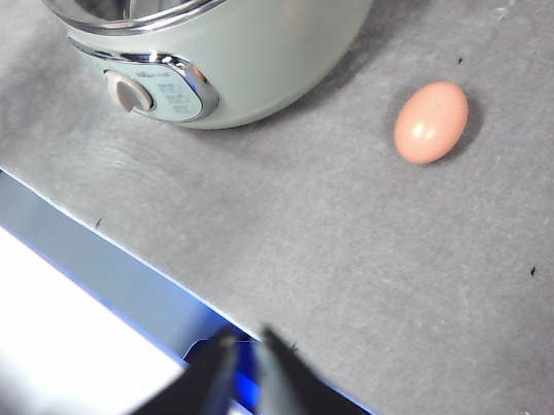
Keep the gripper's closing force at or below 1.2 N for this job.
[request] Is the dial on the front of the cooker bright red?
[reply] No, it's pale beige or whitish.
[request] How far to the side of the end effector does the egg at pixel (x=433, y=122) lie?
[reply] Right 0.12 meters.
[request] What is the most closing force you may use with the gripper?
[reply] 1.2 N
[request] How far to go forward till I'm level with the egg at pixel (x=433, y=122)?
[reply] 0.20 meters.
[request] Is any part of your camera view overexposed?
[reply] Yes, the lower left area is blown out to bright white.
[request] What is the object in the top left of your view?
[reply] It is a pale green electric cooking pot with a dial on its front.
